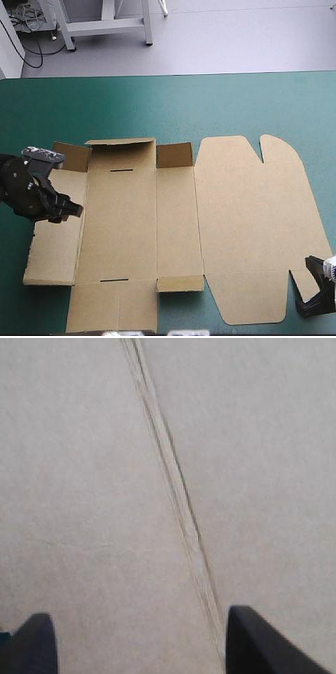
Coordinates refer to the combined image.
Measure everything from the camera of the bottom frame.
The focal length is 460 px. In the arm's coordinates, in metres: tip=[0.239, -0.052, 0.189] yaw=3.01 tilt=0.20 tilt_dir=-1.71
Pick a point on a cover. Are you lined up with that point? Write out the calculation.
Cover: pixel (48, 500)
Where the gripper would land: (139, 550)
Error right in the picture ~ -0.043 m
Error up in the picture ~ 0.027 m
Picture right, in the arm's axes = (cos(yaw), sin(yaw)) = (cos(3.01), sin(3.01)) = (-0.991, 0.131)
Picture up, in the arm's axes = (-sin(yaw), cos(yaw)) = (-0.131, -0.991)
Move = error right * picture right + error up * picture up = -0.043 * (-0.991, 0.131) + 0.027 * (-0.131, -0.991) = (0.039, -0.032) m
Target = tip + move = (0.239, -0.052) + (0.039, -0.032) = (0.278, -0.084) m
Distance to move = sqrt(0.039**2 + (-0.032)**2) = 0.050 m
Lined up (within 0.02 m)? 0.050 >= 0.02, so no
